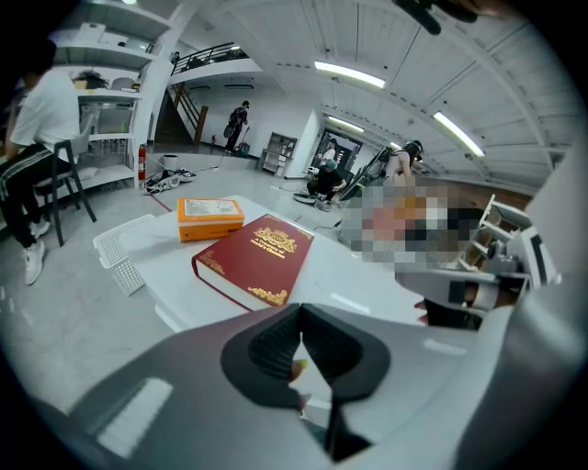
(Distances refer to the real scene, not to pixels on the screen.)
Give an estimate of the distance between the spot at pixel (306,171) and the spot at pixel (325,255). -> The segment joining the spot at pixel (306,171) and the spot at pixel (325,255) has a length of 6.1 m.
Tell me how far into the scene the spot at pixel (306,171) sits, measured from the camera. -> In camera coordinates, the spot at pixel (306,171) has a depth of 5.9 m.
distance camera the spot at pixel (176,163) -> Relative to the camera, the spot at pixel (176,163) sits at a depth of 1.6 m.
Please report how much more distance separates the camera from the spot at pixel (261,138) than from the spot at pixel (295,202). -> Along the viewing axis, the spot at pixel (261,138) lies beyond the spot at pixel (295,202) by 1.5 m.
